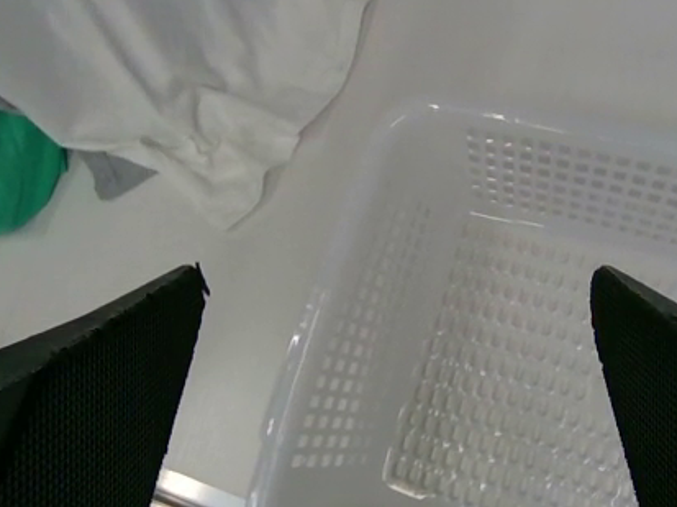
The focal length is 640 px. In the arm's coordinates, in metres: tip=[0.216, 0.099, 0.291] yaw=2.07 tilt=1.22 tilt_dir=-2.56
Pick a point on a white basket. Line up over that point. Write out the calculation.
White basket: at (443, 440)
Going straight down, the gripper lands at: (492, 362)
Offset right in the picture ≈ -0.033 m
Offset up in the picture ≈ -0.047 m
Picture right, in the arm's axes = (cos(yaw), sin(yaw)) = (cos(2.07), sin(2.07)) = (-0.479, 0.878)
Picture up, in the arm's axes = (-sin(yaw), cos(yaw)) = (-0.878, -0.479)
Move = offset right · picture right + offset up · picture up = -0.033 · (-0.479, 0.878) + (-0.047) · (-0.878, -0.479) = (0.057, -0.006) m
Goal = tip + move = (0.216, 0.099) + (0.057, -0.006) = (0.273, 0.093) m
Length of the move = √(0.057² + (-0.006)²) = 0.057 m
Lined up to begin with (within 0.02 m)? 0.057 ≥ 0.02, so no
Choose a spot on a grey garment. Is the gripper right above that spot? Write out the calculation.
Grey garment: at (115, 174)
Going straight down, the gripper lands at: (492, 362)
Offset right in the picture ≈ -0.295 m
Offset up in the picture ≈ 0.149 m
Picture right, in the arm's axes = (cos(yaw), sin(yaw)) = (cos(2.07), sin(2.07)) = (-0.479, 0.878)
Picture up, in the arm's axes = (-sin(yaw), cos(yaw)) = (-0.878, -0.479)
Move = offset right · picture right + offset up · picture up = -0.295 · (-0.479, 0.878) + 0.149 · (-0.878, -0.479) = (0.010, -0.330) m
Goal = tip + move = (0.216, 0.099) + (0.010, -0.330) = (0.226, -0.231) m
Length of the move = √(0.010² + (-0.330)²) = 0.330 m
Lined up (within 0.02 m)? 0.330 ≥ 0.02, so no
